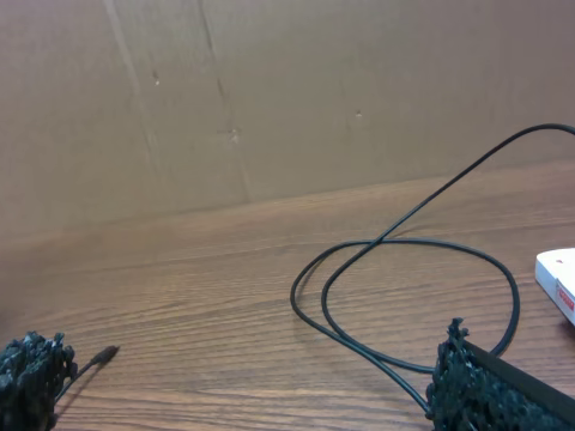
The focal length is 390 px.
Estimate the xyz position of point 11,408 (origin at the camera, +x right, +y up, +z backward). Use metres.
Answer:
(-0.055, -0.039, -0.072)

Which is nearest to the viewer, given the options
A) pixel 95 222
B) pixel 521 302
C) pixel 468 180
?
pixel 521 302

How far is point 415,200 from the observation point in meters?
0.550

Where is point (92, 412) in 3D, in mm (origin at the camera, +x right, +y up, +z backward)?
(-167, -169, -318)

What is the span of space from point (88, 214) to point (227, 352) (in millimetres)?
491

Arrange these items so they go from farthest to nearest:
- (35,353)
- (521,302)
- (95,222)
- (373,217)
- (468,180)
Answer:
(95,222), (468,180), (373,217), (521,302), (35,353)

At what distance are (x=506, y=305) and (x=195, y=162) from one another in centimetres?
47.6

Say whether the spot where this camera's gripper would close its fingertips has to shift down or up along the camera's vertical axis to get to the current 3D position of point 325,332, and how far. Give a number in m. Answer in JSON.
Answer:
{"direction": "down", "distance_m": 0.070}

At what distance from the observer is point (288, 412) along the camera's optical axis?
29.0 cm

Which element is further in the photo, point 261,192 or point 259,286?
point 261,192

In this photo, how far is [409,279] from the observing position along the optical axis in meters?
0.402

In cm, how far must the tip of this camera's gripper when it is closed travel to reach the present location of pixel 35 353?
4.8

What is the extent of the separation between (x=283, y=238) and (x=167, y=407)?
26.4 cm

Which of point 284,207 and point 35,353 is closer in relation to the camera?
point 35,353

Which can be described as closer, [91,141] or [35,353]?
[35,353]

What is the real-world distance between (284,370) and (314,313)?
72 mm

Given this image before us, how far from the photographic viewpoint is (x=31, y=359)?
0.077 metres

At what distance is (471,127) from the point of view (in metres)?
0.572

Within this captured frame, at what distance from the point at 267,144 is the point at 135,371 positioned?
1.258 feet

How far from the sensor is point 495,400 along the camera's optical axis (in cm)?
7.7

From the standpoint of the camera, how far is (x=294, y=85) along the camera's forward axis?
570 millimetres

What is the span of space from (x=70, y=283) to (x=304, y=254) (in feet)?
1.105

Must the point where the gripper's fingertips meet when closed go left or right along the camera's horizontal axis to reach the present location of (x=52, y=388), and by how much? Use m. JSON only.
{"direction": "left", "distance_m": 0.046}

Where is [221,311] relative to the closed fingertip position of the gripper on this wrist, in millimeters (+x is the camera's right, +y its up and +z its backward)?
(-62, -68, -316)

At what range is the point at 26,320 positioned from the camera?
46.1 cm

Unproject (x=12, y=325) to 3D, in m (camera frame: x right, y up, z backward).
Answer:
(-0.348, -0.139, -0.459)

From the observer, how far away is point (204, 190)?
2.159 ft
